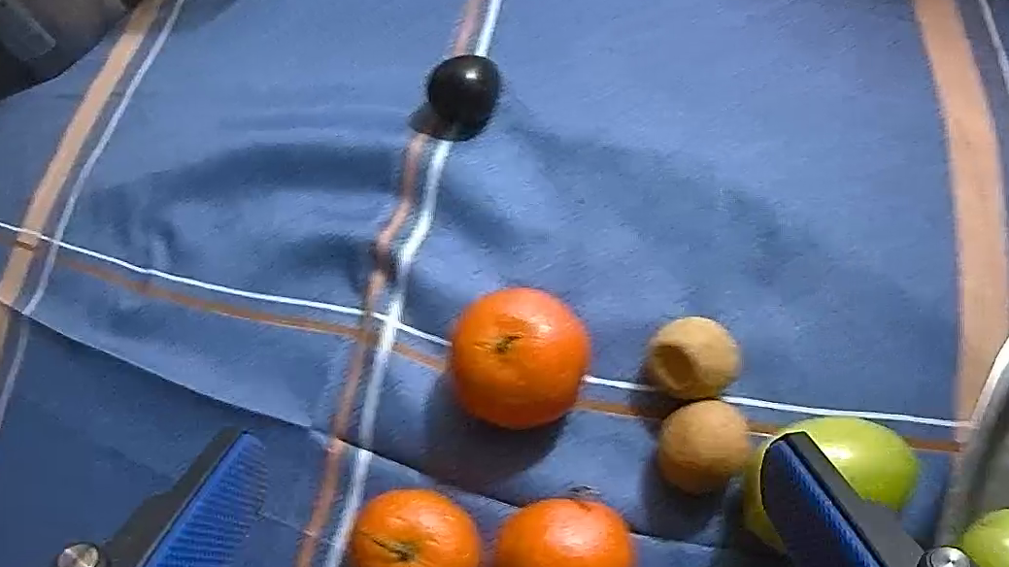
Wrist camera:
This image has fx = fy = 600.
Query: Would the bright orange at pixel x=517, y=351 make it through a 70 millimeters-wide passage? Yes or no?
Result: Yes
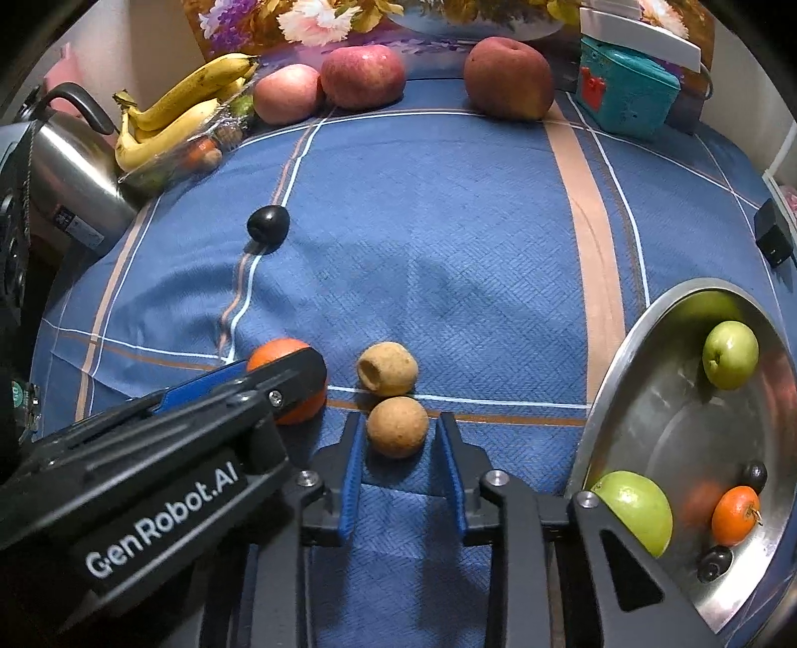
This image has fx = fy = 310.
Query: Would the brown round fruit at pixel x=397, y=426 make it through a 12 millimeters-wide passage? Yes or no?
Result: No
